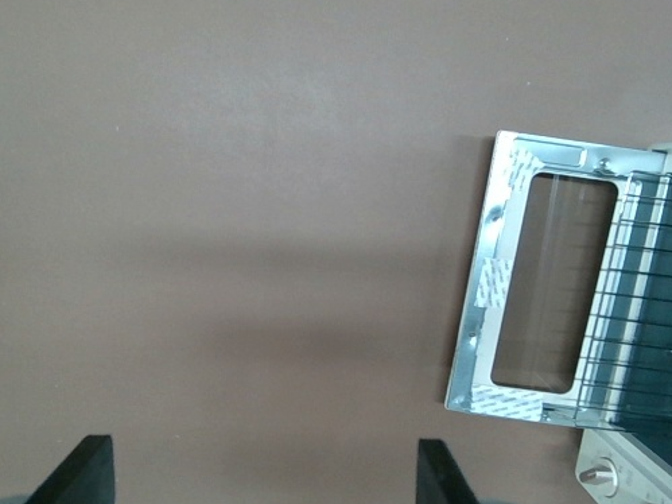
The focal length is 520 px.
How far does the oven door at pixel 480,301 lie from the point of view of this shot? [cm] ~53.6 cm
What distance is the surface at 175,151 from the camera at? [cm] ~52.4 cm
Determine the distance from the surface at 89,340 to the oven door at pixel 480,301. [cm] ~41.7 cm
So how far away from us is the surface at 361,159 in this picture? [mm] ~540 mm
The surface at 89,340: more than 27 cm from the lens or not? Yes
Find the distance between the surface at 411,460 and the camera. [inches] ~23.5 in
